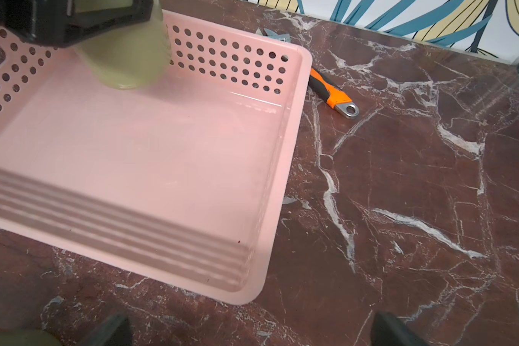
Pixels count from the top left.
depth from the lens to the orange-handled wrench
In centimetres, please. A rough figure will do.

Approximately 36 centimeters

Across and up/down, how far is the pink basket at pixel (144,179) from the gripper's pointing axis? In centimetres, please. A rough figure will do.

Left: 12 centimeters and down: 4 centimeters

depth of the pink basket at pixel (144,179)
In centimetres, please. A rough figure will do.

Approximately 29 centimeters

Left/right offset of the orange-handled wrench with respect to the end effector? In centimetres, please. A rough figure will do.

Right: 10 centimeters

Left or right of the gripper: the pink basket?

Left

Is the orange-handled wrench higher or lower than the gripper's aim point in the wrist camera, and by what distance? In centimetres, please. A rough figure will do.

Up: 4 centimeters

